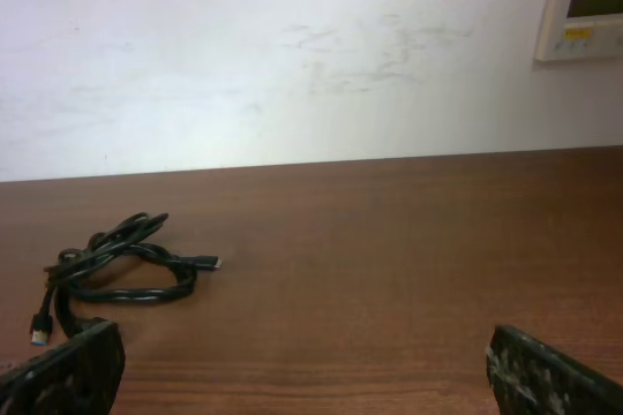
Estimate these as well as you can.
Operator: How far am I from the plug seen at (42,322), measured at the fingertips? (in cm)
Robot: approximately 34.5 cm
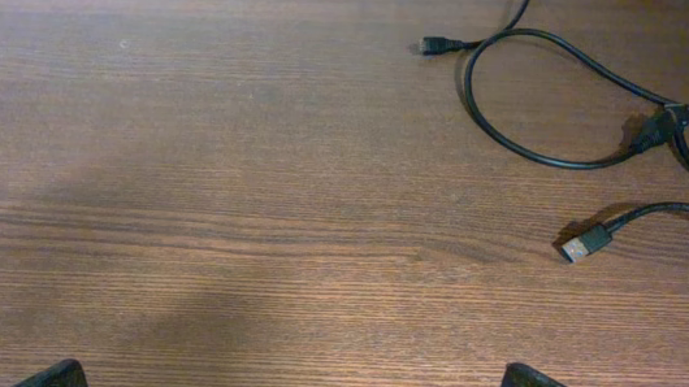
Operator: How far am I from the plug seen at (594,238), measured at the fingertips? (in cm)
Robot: approximately 26.3 cm
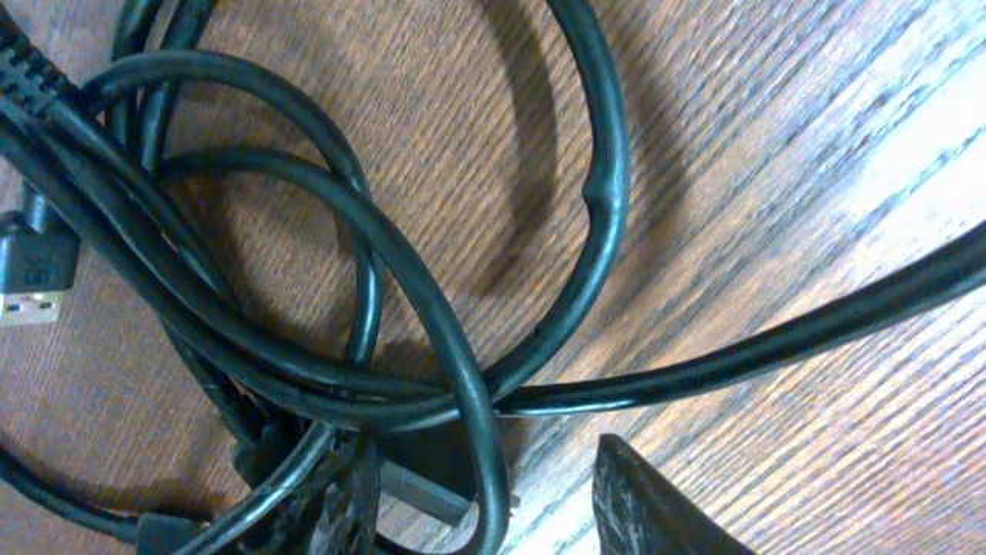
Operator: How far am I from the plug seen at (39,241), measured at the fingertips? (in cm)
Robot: approximately 12.2 cm
